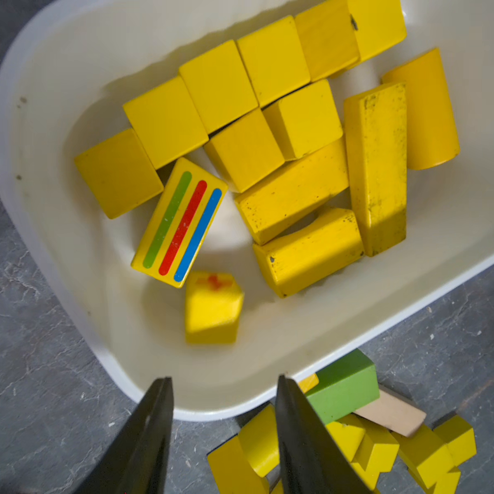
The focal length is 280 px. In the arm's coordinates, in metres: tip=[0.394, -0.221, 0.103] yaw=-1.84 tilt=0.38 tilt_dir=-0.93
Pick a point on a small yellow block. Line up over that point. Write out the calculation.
Small yellow block: at (213, 310)
Spot straight below the gripper: (197, 321)
Gap right in the picture: about 0.009 m
Gap up in the picture: about 0.007 m
Picture right, in the arm's axes = (cos(yaw), sin(yaw)) = (cos(-1.84), sin(-1.84)) = (-0.266, -0.964)
Picture up, in the arm's axes = (-sin(yaw), cos(yaw)) = (0.964, -0.266)
Move = gap right * picture right + gap up * picture up = 0.009 * (-0.266, -0.964) + 0.007 * (0.964, -0.266) = (0.004, -0.011) m
New position = tip + move = (0.394, -0.221) + (0.004, -0.011) = (0.398, -0.232) m
Length of the move = sqrt(0.004^2 + (-0.011)^2) = 0.012 m
Lined up already (within 0.02 m)? 0.012 < 0.02, so yes
